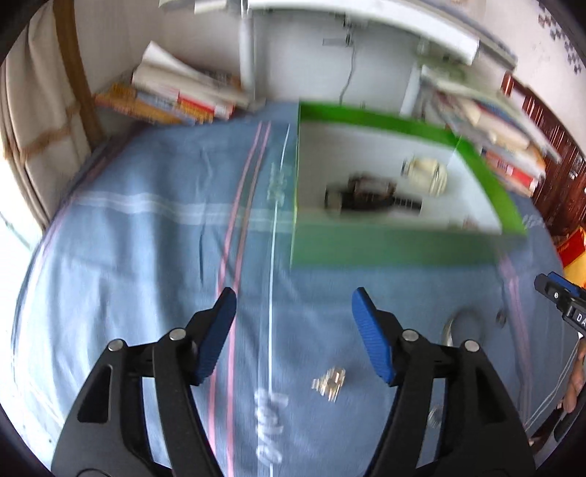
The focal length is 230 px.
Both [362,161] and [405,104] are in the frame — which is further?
[405,104]

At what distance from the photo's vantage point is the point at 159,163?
28.7 cm

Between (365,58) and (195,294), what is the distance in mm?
532

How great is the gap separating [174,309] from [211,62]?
49.4cm

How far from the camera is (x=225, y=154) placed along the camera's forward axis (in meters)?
0.300

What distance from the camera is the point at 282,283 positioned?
0.643 ft

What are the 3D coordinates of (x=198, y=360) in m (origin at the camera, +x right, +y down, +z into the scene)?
(-0.032, 0.043, 0.063)

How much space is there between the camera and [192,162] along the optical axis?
11.43 inches

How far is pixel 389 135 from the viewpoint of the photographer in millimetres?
290

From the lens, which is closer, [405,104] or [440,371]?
[440,371]

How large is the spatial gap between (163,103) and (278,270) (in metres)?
0.362

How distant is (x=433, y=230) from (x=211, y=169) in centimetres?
26.7

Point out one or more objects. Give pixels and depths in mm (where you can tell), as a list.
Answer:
- green box (403, 246): 169 mm
- white shelf (366, 14)
- small gold trinket (329, 383): 136 mm
- cream watch (426, 176): 254 mm

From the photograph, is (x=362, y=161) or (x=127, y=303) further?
(x=362, y=161)

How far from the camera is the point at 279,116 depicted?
388 mm

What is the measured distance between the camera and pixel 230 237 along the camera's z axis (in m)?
0.220

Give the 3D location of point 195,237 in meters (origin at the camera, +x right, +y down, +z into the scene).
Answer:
(-0.101, 0.005, 0.218)

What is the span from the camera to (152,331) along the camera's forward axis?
6.18 inches
